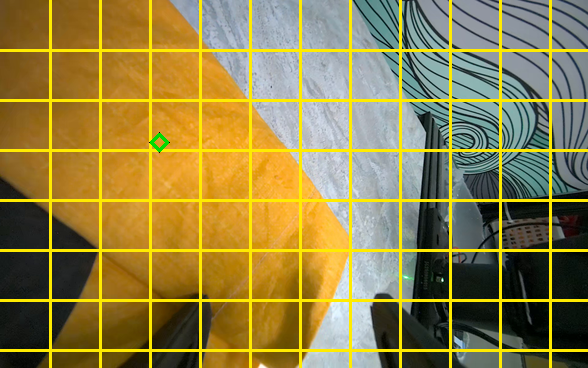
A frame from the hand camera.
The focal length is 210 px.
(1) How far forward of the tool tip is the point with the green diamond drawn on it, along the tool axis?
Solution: Along where the gripper points, the separation between its tips and the point with the green diamond drawn on it is 1.2 in.
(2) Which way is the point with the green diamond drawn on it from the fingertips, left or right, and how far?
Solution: The horizontal offset in the image from the tool tip to the point with the green diamond drawn on it is 2.4 in to the left.
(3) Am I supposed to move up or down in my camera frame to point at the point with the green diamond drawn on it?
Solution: In this camera frame, the fingers aim at the point with the green diamond drawn on it once they move up.
